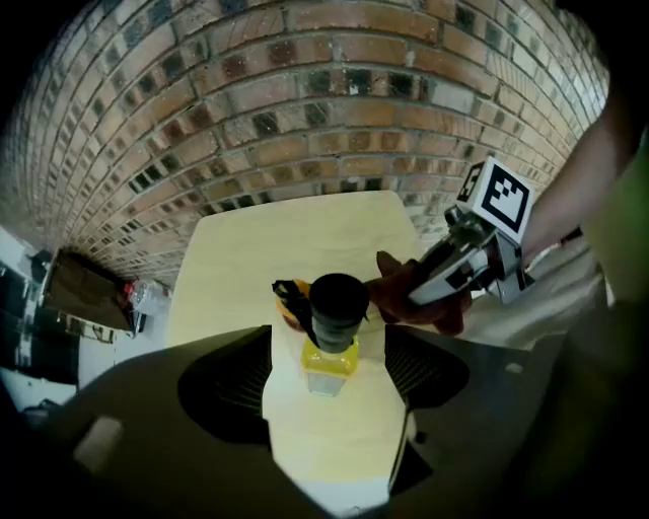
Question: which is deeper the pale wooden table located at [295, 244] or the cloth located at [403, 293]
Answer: The pale wooden table

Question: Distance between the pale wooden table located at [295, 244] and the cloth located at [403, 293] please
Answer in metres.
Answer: 0.233 meters

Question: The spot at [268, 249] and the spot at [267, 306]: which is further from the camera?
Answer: The spot at [268, 249]

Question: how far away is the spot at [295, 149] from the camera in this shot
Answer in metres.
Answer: 0.286 meters

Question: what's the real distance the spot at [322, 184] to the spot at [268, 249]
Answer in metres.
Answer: 0.214 meters

